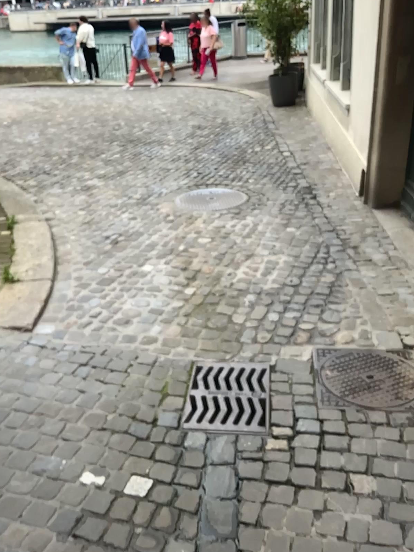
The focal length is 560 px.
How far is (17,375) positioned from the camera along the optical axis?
270cm

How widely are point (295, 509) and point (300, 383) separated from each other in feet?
2.59

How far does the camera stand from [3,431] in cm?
232

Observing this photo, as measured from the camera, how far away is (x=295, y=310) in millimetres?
3322

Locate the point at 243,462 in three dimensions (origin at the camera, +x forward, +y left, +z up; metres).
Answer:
(2.19, -0.14, -0.73)

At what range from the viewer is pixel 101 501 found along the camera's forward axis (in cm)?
199

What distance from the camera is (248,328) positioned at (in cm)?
316

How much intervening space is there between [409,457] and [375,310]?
1258mm

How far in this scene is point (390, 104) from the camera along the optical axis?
14.3 feet

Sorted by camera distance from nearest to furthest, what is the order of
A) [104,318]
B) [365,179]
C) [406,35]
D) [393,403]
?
[393,403] → [104,318] → [406,35] → [365,179]

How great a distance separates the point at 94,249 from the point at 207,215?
1.03 m

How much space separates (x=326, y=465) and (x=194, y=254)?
2156mm

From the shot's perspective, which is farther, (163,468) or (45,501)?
(163,468)

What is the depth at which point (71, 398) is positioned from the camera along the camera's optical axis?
2.53m

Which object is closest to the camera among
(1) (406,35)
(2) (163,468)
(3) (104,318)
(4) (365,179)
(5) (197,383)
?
(2) (163,468)

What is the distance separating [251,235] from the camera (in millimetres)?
4301

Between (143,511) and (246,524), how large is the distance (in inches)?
14.1

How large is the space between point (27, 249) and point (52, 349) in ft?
4.54

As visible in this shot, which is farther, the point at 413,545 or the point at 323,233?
the point at 323,233

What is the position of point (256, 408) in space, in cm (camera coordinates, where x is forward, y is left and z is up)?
(251, -22, -59)

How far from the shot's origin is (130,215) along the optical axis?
4712 millimetres

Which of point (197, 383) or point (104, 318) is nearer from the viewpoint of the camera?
point (197, 383)

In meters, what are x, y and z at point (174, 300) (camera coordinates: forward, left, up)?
(3.45, 0.20, -0.15)
